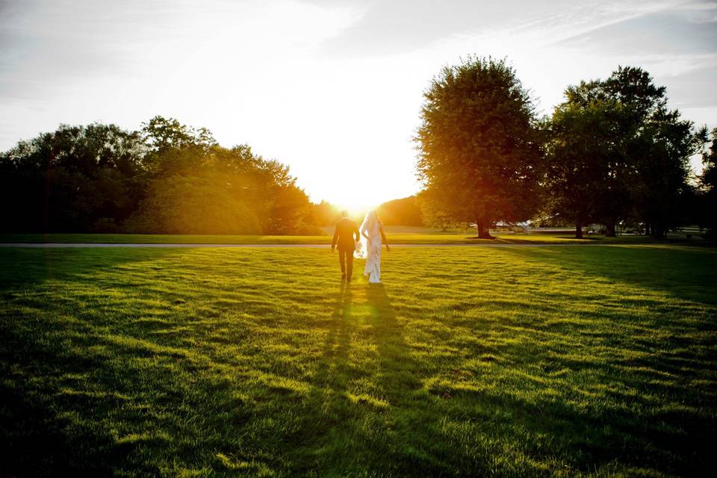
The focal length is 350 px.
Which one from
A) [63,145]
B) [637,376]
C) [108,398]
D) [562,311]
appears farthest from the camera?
[63,145]

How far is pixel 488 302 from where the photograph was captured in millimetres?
8258

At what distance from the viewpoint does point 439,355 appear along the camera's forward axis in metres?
5.16

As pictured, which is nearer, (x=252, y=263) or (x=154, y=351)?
(x=154, y=351)

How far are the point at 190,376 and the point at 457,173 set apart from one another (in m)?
26.2

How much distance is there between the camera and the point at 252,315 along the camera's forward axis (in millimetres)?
6938

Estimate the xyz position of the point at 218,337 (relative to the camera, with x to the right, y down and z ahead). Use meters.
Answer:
(-2.26, 1.59, 5.71)

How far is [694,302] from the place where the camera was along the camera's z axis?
27.7ft

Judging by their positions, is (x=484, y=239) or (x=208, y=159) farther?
(x=208, y=159)

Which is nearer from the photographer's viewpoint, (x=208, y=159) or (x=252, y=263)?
(x=252, y=263)

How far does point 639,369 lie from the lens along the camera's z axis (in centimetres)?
477

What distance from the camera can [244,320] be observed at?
6.64 m

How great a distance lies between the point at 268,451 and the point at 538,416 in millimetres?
2693

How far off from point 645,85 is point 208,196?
53.6m

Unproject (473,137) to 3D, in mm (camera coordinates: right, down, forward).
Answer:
(8761, -7734, 27016)

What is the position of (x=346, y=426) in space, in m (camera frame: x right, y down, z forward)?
(-0.11, 1.80, 3.39)

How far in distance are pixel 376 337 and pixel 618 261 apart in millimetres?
14898

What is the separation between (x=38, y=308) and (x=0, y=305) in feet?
2.76

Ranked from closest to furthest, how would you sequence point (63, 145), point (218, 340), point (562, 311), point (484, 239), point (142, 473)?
point (142, 473)
point (218, 340)
point (562, 311)
point (484, 239)
point (63, 145)

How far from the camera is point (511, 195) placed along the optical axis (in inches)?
1093

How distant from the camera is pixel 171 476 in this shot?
2.70 meters

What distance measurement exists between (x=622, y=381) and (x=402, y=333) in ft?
10.1

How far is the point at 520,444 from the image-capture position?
316 cm
